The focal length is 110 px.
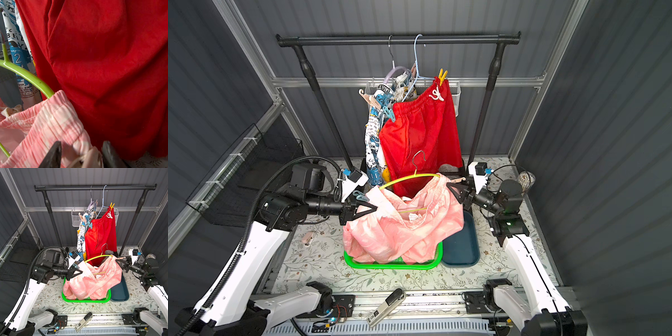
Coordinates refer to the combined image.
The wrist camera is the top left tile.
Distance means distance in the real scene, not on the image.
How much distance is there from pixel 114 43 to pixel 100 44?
2.7 cm

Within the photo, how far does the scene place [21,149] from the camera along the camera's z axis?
120 millimetres

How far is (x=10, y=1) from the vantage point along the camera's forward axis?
0.729ft

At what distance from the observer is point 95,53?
0.211m

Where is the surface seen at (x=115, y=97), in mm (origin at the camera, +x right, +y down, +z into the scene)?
(70, 28, 253)

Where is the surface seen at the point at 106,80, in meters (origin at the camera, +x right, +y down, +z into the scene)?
(0.043, -0.006, 0.219)

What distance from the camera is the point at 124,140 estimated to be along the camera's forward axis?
334 millimetres

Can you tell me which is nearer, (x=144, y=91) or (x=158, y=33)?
(x=158, y=33)

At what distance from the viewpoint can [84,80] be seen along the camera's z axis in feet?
0.735

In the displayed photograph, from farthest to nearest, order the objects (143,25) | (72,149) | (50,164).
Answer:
(143,25) > (72,149) > (50,164)

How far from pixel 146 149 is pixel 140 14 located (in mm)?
327

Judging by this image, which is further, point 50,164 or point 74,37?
point 74,37

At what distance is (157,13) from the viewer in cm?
19.5

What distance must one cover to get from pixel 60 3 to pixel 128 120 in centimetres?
27.9

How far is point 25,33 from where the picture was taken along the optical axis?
227 millimetres

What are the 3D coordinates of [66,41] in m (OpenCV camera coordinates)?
(-0.030, -0.069, 0.195)

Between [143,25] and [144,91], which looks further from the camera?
[144,91]

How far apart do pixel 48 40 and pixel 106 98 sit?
15.8 cm

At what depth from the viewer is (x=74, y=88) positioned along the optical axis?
0.240 metres

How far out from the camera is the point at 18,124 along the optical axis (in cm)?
15.5

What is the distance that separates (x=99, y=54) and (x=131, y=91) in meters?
0.107

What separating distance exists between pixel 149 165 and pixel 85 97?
322 millimetres

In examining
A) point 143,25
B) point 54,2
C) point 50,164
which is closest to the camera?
point 50,164
